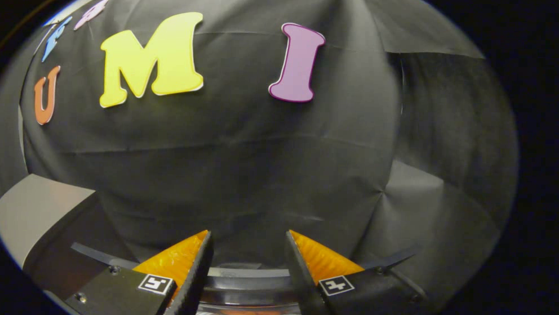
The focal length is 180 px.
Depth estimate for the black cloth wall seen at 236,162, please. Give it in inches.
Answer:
22.2 inches
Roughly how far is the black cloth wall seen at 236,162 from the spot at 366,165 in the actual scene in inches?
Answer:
16.6 inches
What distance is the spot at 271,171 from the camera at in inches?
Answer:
24.1 inches
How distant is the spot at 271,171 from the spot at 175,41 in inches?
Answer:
22.2 inches
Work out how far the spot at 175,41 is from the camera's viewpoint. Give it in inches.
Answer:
12.9 inches
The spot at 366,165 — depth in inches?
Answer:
21.4 inches
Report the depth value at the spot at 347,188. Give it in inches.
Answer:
23.3 inches
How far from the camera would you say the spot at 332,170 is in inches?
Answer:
23.8 inches
